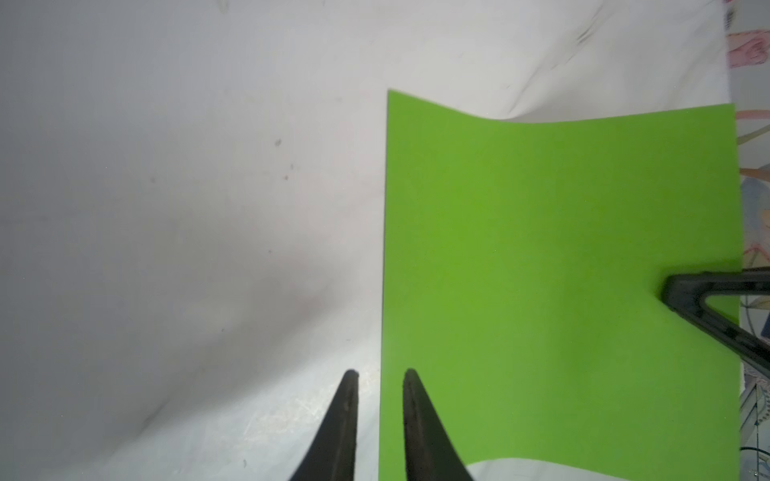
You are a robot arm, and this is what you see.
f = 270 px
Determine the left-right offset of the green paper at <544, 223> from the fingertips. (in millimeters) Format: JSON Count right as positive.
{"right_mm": 100}
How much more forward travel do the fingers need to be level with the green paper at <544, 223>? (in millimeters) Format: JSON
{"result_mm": 84}
